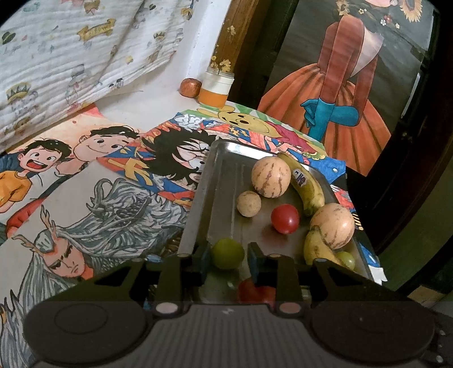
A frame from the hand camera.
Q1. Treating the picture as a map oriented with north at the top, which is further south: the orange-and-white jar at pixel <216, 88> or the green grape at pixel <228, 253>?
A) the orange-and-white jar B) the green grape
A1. B)

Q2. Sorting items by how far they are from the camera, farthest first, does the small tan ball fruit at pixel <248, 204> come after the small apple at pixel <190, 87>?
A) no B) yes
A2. B)

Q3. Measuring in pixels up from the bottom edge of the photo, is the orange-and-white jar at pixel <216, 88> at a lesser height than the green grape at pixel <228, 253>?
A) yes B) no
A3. B)

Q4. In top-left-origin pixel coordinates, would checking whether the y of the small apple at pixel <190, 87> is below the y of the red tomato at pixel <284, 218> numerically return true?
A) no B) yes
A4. B)

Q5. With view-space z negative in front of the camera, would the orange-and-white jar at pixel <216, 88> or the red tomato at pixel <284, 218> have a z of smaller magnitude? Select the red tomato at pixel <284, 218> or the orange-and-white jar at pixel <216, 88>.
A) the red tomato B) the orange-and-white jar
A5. A)

